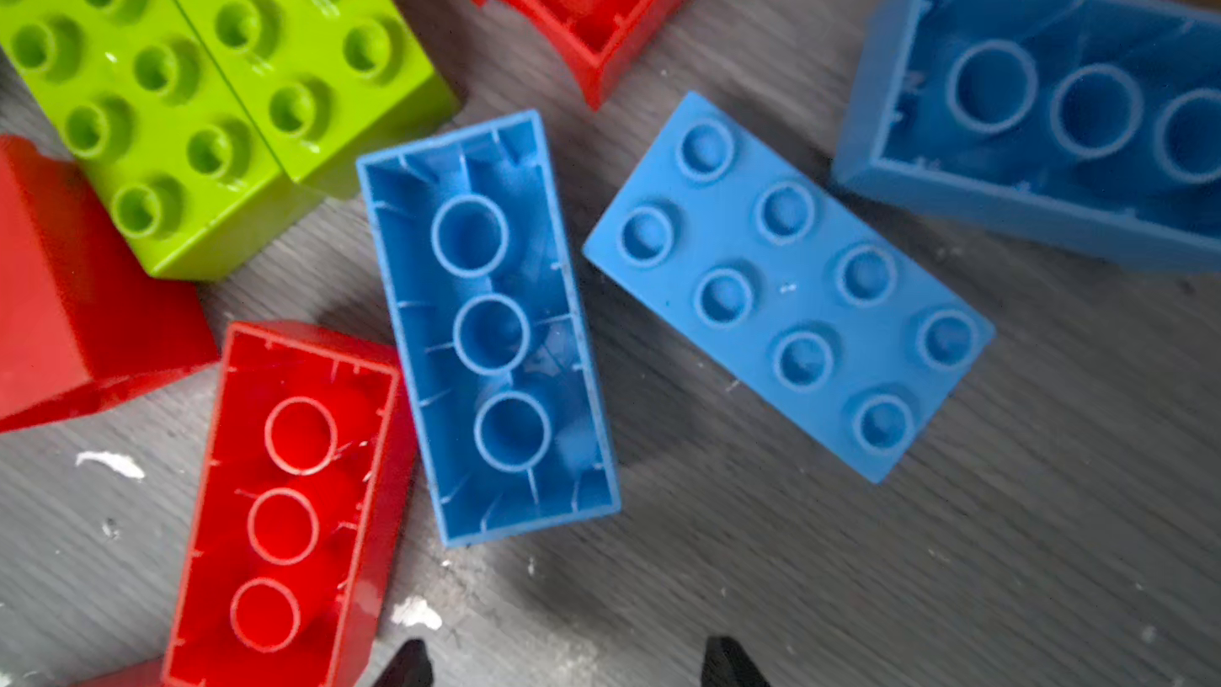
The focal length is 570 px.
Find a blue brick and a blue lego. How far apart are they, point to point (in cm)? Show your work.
Blue brick: pixel (486, 311), depth: about 10.2 cm
Blue lego: pixel (722, 238), depth: about 9.8 cm
Difference in the image plane: about 4.3 cm
Depth difference = 10.2 - 9.8 = 0.4 cm
Straight-line distance = sqrt(difference in the image plane^2 + depth difference^2) = sqrt(4.3^2 + 0.4^2) = 4.3 cm
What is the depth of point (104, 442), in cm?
12.6
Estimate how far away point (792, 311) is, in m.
0.097
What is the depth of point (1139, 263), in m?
0.101
